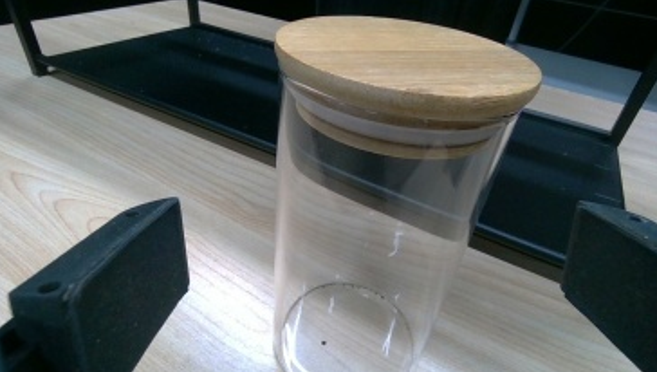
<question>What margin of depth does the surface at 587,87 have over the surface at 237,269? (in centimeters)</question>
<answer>About 133.9cm.</answer>
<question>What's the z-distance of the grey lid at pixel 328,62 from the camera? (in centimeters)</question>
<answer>I can't answer that: there isn't a grey lid in the photo.</answer>
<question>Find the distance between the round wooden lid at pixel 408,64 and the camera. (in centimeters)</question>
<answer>8.9cm.</answer>
